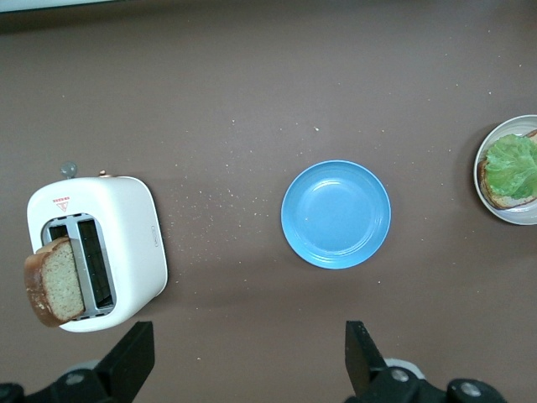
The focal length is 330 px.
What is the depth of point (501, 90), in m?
0.592
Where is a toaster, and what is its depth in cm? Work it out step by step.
Location: (105, 211)
Edges: (81, 177), (117, 323)
Size in the image = sqrt((117 - 81)^2 + (323 - 177)^2) = 150 px
Actual size: about 21.4 cm
Depth = focal length * actual size / size in the image = 330 * 21.4 / 150 = 47.1 cm
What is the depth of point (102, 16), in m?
0.590
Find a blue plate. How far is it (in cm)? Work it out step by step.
Location: (336, 211)
Edges: (281, 214), (390, 214)
Size in the image = 390 - 281 = 109 px
Actual size: about 19.7 cm
Depth = focal length * actual size / size in the image = 330 * 19.7 / 109 = 59.6 cm
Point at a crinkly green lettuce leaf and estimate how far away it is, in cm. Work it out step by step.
Location: (512, 157)
Edges: (511, 134), (511, 196)
Size in the image = 196 - 134 = 62 px
Actual size: about 11.3 cm
Depth = focal length * actual size / size in the image = 330 * 11.3 / 62 = 60.1 cm
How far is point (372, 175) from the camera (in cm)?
57.8
